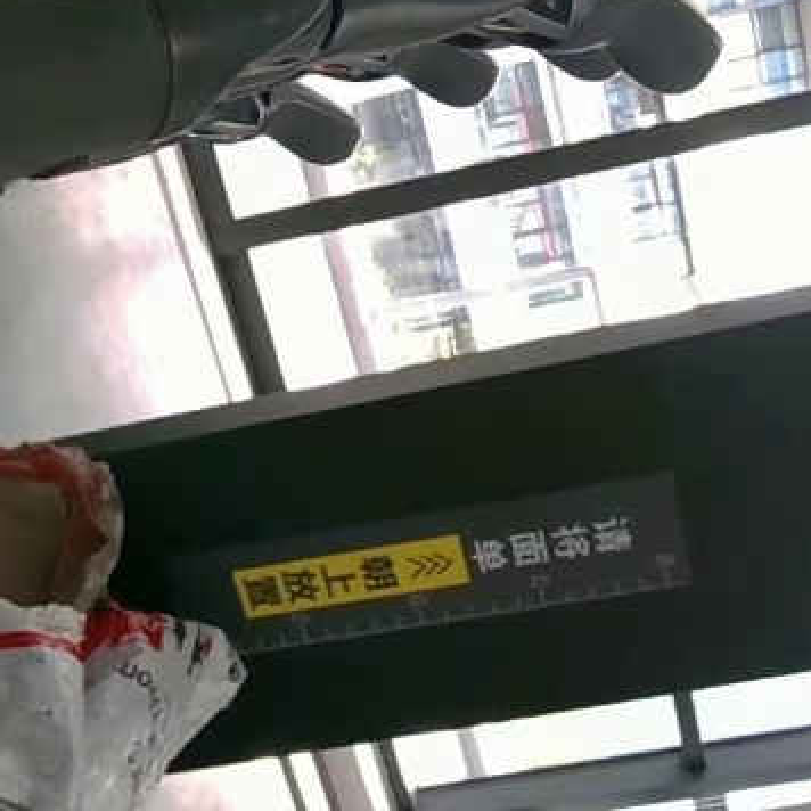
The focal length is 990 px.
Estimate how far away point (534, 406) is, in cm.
31.4
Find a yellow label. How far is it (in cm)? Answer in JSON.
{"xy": [411, 566], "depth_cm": 33.3}
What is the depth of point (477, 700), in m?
0.347
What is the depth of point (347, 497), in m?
0.328
